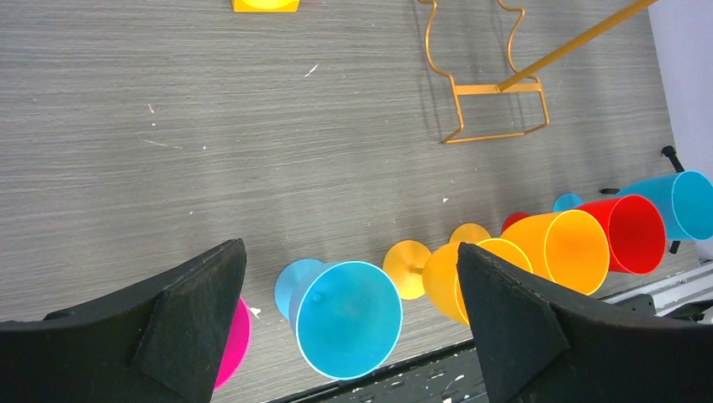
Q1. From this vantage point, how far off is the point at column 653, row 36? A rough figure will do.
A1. 68 centimeters

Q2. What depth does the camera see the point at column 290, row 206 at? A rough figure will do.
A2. 42 centimeters

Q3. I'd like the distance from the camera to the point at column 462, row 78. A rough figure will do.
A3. 52 centimeters

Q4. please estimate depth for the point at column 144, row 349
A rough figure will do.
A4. 8 centimeters

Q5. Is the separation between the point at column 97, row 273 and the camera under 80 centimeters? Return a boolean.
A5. True

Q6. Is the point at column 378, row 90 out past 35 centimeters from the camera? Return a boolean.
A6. True

